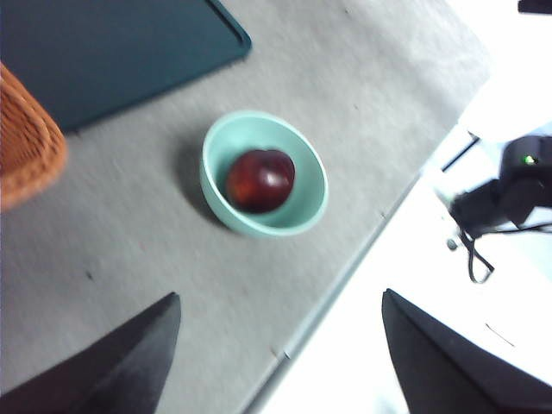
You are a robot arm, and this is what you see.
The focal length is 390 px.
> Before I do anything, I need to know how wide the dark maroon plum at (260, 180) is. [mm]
61 mm
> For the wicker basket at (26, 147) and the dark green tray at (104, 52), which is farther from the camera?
the dark green tray
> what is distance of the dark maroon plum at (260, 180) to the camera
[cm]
33.6 cm
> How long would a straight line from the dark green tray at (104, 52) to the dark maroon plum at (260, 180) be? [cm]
19.4 cm
